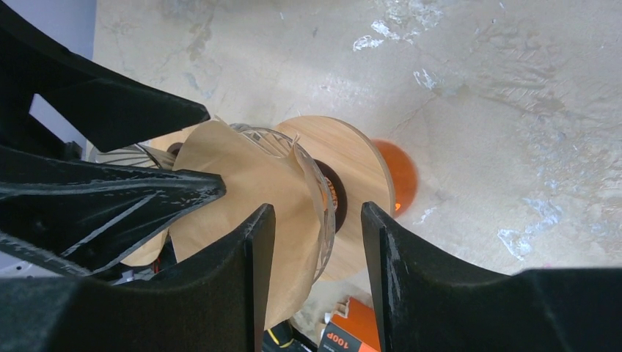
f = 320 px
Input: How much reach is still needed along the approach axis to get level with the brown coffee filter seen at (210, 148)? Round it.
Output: 6 cm.
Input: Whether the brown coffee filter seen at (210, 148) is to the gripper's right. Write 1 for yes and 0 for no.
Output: 0
